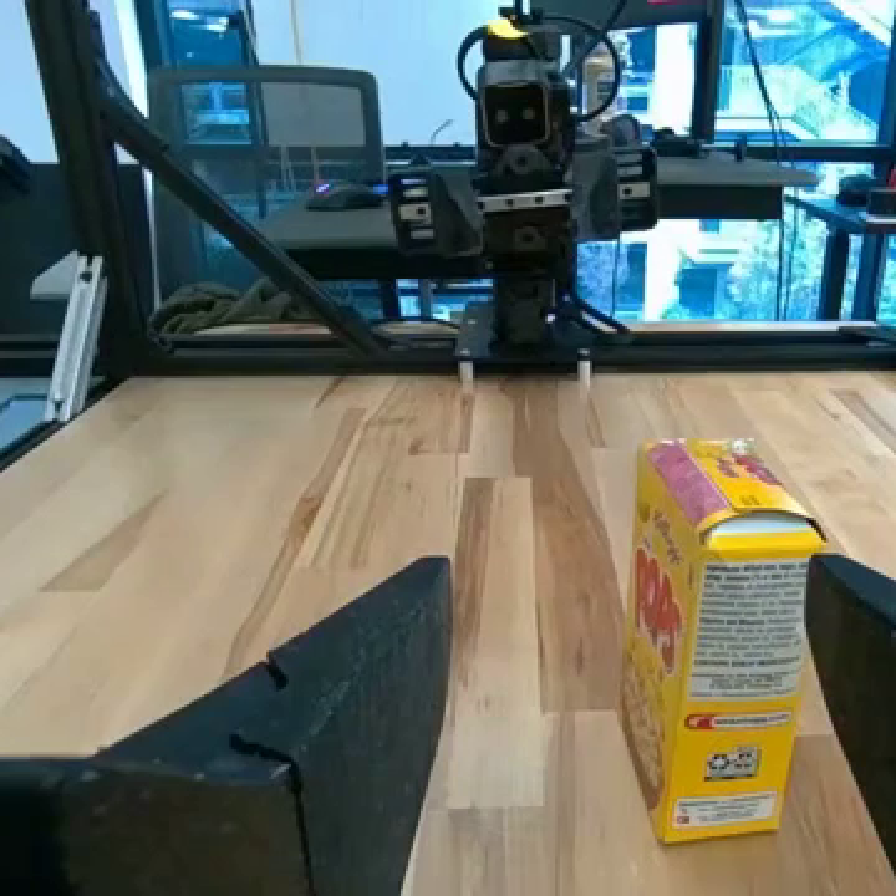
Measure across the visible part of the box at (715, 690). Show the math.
True span ≈ 13.7 cm
Opposite edges: (704, 837), (735, 440)
Apparent span = √((735 − 704)² + (837 − 440)²) = 398 px
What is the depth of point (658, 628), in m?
0.276
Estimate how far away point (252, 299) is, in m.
0.864
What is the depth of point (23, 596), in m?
0.414
